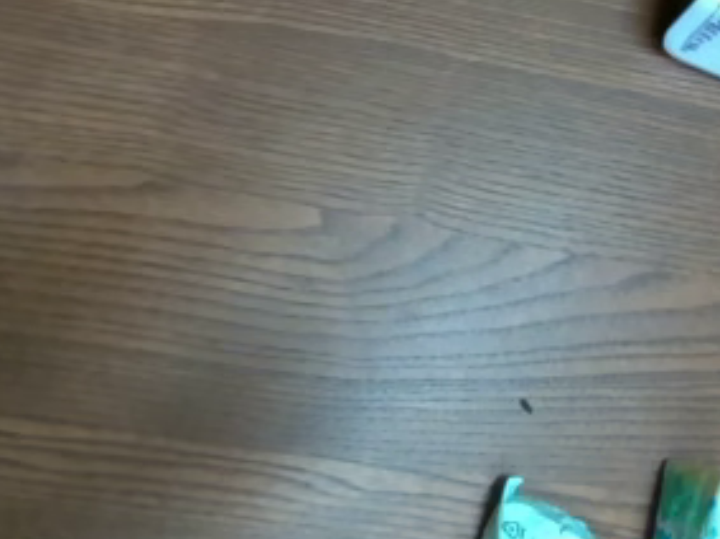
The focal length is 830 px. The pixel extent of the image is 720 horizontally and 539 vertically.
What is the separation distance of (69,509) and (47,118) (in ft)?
0.62

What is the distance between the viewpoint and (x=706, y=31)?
411mm

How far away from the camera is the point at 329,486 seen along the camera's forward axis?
0.40 meters

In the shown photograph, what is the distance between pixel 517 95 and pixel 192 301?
0.644ft

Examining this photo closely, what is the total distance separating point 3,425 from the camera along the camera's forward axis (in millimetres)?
391

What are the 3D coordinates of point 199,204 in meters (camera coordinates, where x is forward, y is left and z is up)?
(0.412, 0.078, 0.031)

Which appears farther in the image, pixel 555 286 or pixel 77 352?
pixel 555 286

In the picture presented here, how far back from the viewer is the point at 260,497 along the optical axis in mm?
400

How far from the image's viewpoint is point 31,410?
393 millimetres

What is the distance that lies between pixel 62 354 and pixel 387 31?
0.743 ft

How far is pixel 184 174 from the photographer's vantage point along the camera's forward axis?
412mm

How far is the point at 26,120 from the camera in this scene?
407 mm

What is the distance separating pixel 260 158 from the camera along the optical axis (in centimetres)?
41.7

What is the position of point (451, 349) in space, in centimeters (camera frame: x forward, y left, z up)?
(41.7, -4.7, -4.1)

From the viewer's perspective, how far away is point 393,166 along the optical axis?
0.42 metres

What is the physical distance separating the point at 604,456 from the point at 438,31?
23.5 centimetres

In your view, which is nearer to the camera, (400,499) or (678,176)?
(400,499)

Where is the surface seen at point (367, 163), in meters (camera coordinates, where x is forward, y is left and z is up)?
(0.422, -0.004, 0.052)

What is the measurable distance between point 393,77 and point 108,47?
0.458 feet

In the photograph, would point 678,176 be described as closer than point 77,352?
No

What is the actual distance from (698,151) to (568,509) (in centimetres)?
20.3
